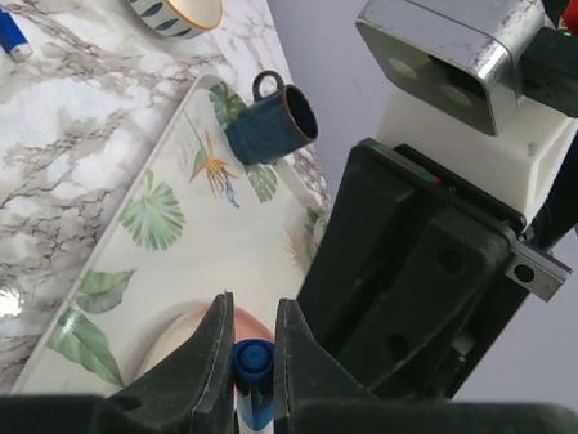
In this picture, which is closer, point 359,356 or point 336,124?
point 359,356

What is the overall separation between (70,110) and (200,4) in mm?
194

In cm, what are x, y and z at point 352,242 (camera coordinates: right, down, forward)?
(2.1, 0.8, 16.5)

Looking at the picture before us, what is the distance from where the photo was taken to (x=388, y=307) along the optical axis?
15.7 cm

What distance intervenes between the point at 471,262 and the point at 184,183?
0.347m

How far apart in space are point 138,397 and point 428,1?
110 millimetres

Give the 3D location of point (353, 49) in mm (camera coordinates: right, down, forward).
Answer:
(95, -245, 757)

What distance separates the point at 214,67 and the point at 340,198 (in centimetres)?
45.3

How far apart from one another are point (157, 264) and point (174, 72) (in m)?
0.214

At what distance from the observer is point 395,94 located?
0.554ft

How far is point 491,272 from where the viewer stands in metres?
0.141

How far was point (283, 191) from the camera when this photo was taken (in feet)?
1.996

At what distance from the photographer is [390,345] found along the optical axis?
15.8 centimetres

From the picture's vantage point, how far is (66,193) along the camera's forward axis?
1.149 feet

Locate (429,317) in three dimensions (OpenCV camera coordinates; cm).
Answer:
(4.2, 3.0, 15.0)

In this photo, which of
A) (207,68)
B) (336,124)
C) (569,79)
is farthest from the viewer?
(336,124)

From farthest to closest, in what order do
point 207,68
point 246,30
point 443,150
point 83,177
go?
point 246,30
point 207,68
point 83,177
point 443,150

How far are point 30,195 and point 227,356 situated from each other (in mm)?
278

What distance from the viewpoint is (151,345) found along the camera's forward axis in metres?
0.360

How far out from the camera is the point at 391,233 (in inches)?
6.38

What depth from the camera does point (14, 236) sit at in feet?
1.012

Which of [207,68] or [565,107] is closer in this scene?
[565,107]

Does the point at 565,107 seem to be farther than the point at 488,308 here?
No
